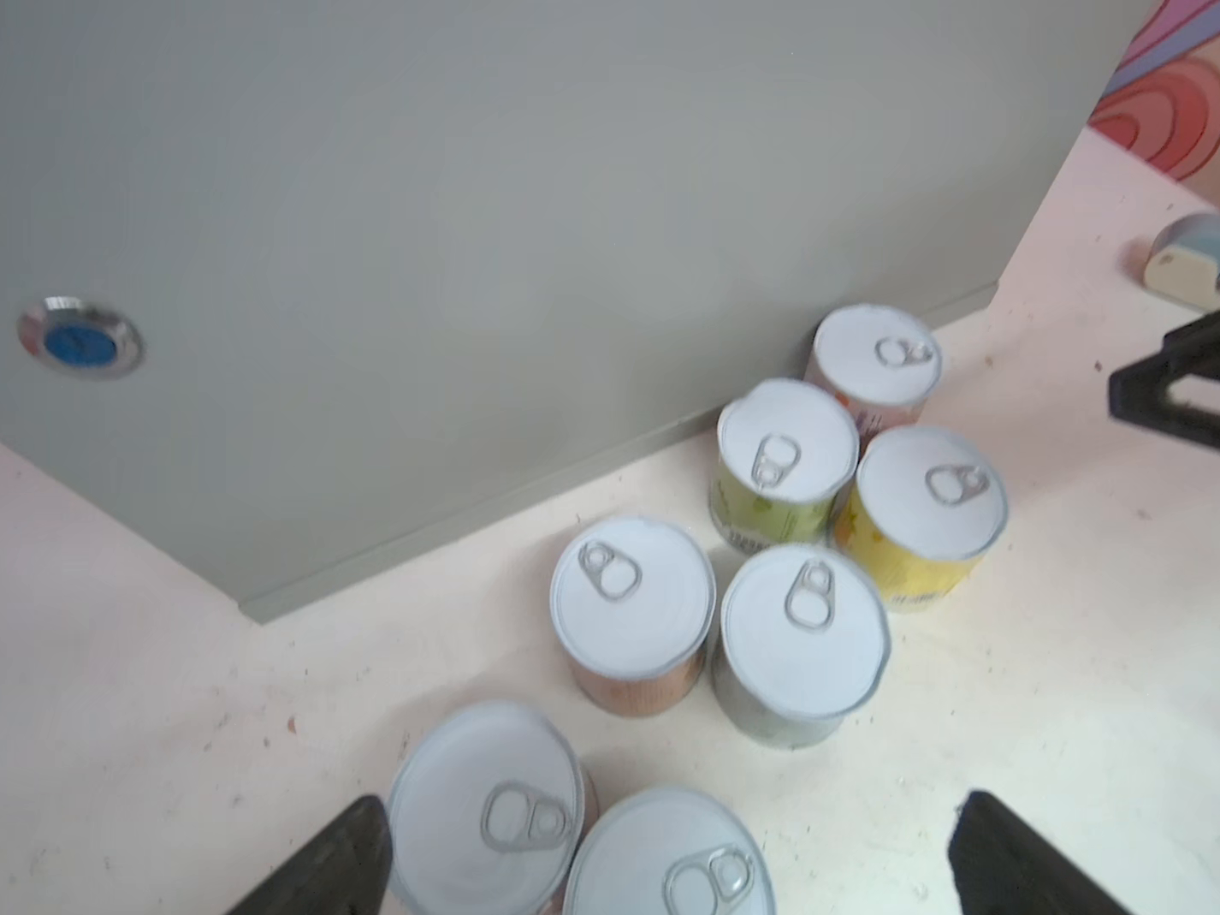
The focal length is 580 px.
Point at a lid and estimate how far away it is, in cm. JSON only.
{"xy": [672, 907], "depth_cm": 20.0}
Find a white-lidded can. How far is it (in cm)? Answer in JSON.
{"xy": [803, 654], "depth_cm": 24.6}
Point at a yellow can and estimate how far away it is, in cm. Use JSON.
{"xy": [923, 519], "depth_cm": 28.1}
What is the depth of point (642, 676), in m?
0.239
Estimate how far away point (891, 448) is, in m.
0.300
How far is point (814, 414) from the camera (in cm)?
31.2
